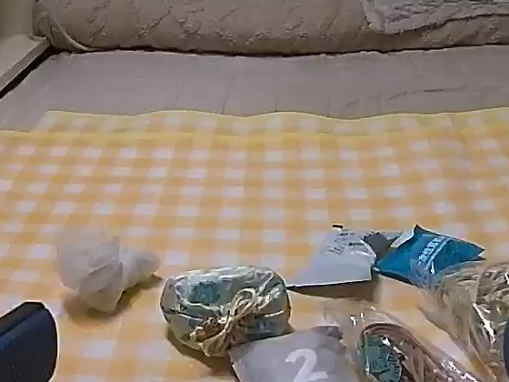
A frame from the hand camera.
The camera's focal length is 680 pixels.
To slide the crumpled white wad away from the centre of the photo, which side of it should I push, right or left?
right
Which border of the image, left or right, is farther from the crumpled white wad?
right
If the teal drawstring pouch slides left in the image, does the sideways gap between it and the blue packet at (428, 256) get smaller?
no
